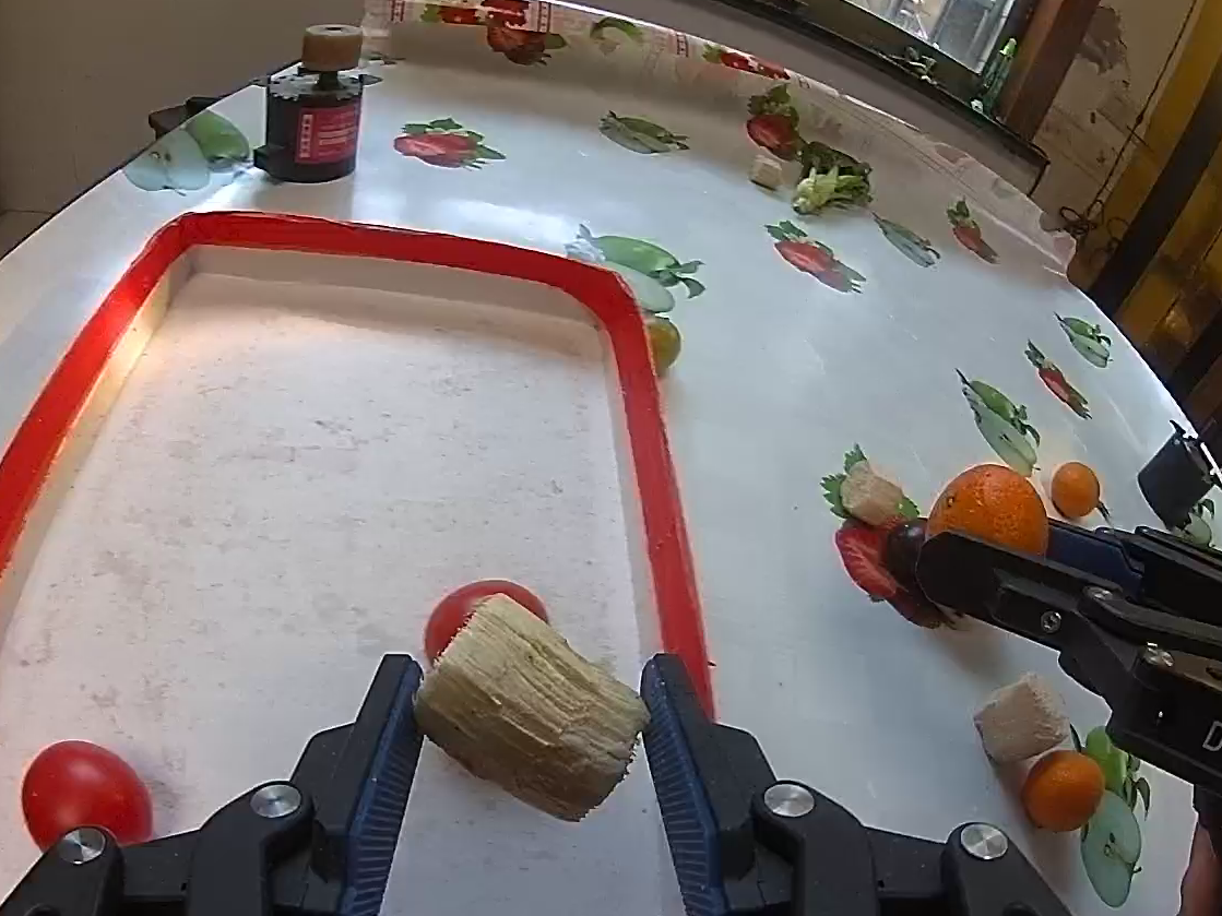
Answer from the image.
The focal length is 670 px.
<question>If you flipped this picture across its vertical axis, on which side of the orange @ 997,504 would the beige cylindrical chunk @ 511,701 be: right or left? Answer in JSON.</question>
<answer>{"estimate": "right"}</answer>
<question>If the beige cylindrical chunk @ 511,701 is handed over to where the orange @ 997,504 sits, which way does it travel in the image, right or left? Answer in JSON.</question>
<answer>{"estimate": "right"}</answer>
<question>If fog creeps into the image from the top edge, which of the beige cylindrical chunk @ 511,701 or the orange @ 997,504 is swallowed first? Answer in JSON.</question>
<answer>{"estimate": "the orange"}</answer>
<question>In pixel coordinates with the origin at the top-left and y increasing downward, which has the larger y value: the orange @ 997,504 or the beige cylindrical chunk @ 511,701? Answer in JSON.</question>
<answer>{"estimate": "the beige cylindrical chunk"}</answer>
